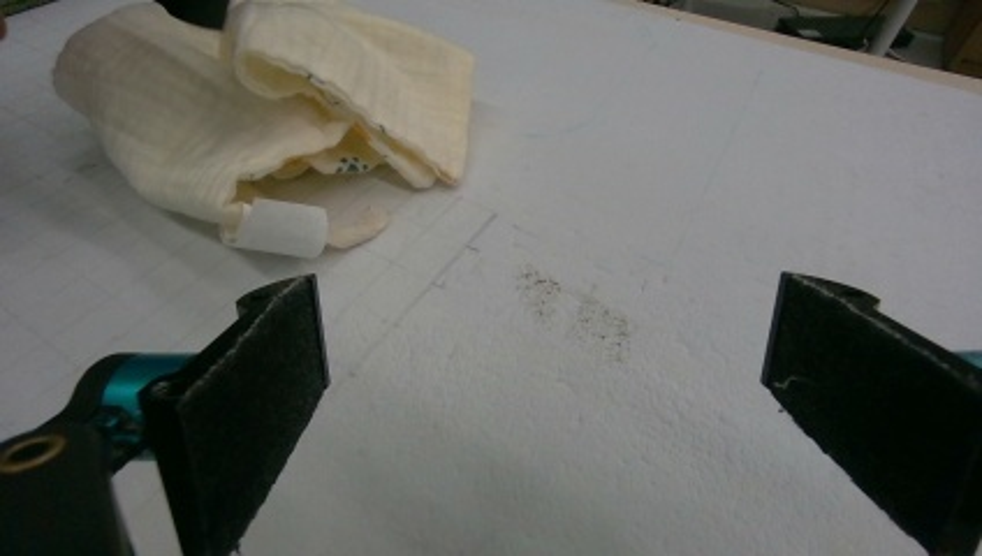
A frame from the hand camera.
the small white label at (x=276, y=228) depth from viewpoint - 18.3 cm
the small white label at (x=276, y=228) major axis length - 3.0 cm
